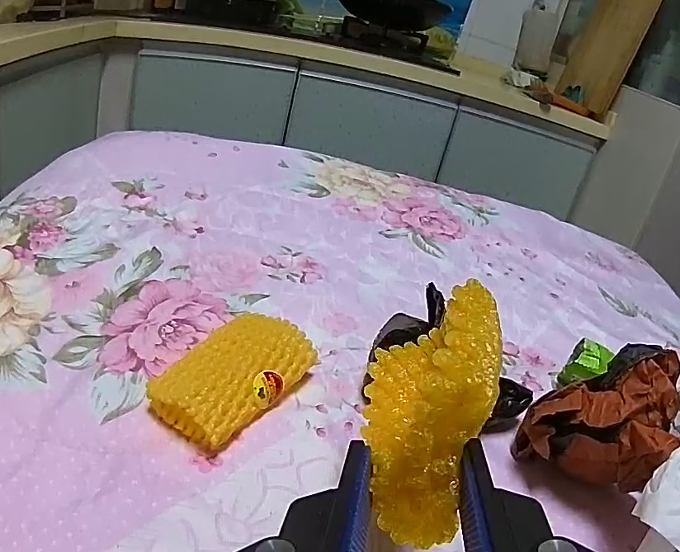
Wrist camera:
The photo places pixel (x=365, y=22) at a depth of 123 centimetres.
Of pixel (x=154, y=195) and pixel (x=55, y=89), the one sitting further away is pixel (x=55, y=89).
For pixel (x=100, y=141) versus pixel (x=173, y=258), the deeper object is pixel (x=100, y=141).
The depth of pixel (x=195, y=425) exceeds that of pixel (x=56, y=535) by 5 centimetres.
Straight-line distance, pixel (x=55, y=89) to pixel (x=365, y=22): 80 centimetres.
Pixel (x=154, y=195) and pixel (x=173, y=258) sit about 9 centimetres from each other.
